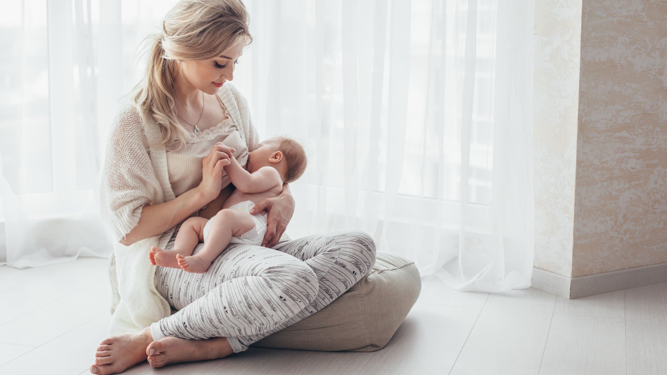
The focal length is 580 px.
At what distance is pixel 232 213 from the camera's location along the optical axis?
1.65 metres

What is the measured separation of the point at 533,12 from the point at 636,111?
1.78 ft

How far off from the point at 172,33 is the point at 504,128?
4.16 ft

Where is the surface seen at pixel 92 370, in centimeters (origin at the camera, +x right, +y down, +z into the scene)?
(-64, 48, 153)

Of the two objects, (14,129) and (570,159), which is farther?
(14,129)

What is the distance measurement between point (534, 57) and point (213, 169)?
4.38ft

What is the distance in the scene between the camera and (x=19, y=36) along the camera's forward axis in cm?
265

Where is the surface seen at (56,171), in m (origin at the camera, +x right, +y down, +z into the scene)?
(-1.31, -0.07, 2.75)

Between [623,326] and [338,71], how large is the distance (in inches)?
59.0

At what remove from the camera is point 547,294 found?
2242mm

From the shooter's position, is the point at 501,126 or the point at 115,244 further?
the point at 501,126

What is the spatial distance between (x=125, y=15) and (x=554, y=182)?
2042 mm

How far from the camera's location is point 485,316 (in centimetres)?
201

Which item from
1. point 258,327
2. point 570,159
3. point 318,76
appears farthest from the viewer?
point 318,76

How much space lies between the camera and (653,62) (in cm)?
221

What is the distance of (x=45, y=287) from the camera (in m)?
2.34

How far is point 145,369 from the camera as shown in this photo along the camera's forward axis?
1.58 metres

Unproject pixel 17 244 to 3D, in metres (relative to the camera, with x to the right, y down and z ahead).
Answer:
(-1.43, 0.26, 2.63)

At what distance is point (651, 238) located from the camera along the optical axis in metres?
2.32

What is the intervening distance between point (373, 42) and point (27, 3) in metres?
1.57

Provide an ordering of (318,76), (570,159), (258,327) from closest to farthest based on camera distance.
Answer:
(258,327) < (570,159) < (318,76)

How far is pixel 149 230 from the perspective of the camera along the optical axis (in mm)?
1691
